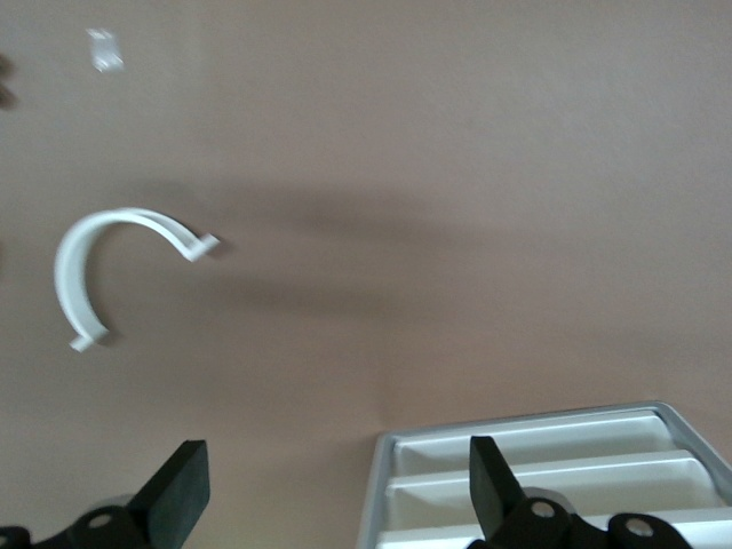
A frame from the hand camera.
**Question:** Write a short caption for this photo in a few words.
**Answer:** Curved white piece near a divided tray

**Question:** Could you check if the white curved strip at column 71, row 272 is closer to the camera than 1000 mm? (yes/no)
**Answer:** Yes

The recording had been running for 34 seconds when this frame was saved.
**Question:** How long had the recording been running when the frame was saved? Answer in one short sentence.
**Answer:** It had been running for 34 seconds.

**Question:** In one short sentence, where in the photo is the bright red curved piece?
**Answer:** The curved piece is white, not red, and it's on the left side of the photo.

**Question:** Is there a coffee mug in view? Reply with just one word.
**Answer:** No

